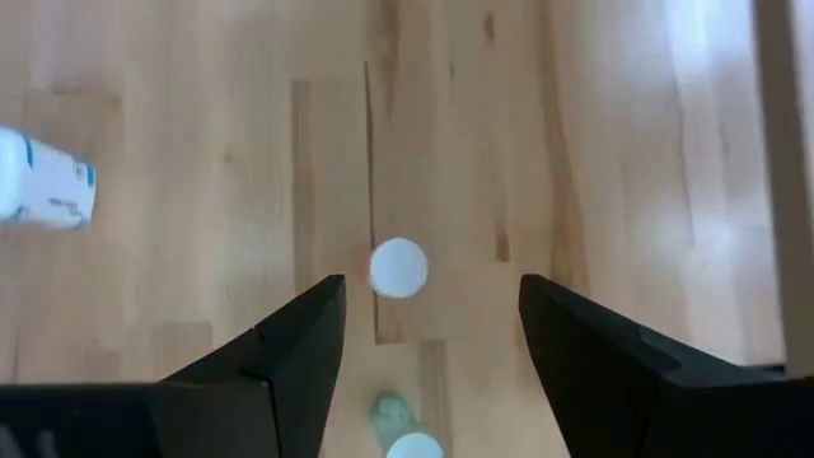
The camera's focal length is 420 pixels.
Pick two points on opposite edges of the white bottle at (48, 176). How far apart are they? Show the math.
Physical size ≈ 3.8 cm
Opposite edges: (48, 145), (48, 227)
Apparent size = 227 − 145 = 82 px
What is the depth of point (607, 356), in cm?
7.2
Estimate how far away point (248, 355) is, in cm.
6.4
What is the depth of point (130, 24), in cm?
22.7
